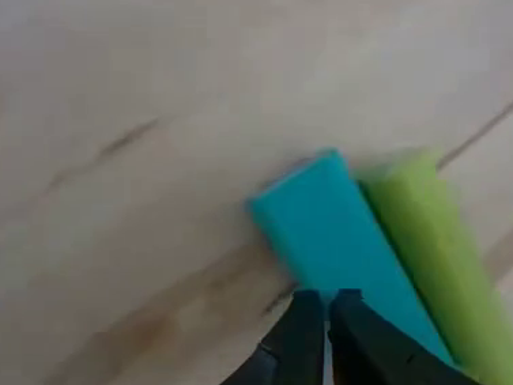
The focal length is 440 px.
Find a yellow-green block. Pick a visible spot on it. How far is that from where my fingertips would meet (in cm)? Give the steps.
Where the fingertips would meet: at (327, 310), depth ≈ 11.0 cm
Yellow-green block: at (414, 207), depth ≈ 10.5 cm
Ahead = object depth - fingertip depth = 10.5 - 11.0 = -0.5 cm
Right of the fingertips ≈ 2.0 cm
Down from the fingertips ≈ -2.5 cm
Total distance = sqrt(ahead^2 + right^2 + down^2) = sqrt((-0.5)^2 + 2.0^2 + (-2.5)^2) = 3.2 cm
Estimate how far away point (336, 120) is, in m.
0.120
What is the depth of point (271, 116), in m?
0.114
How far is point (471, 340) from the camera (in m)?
0.116
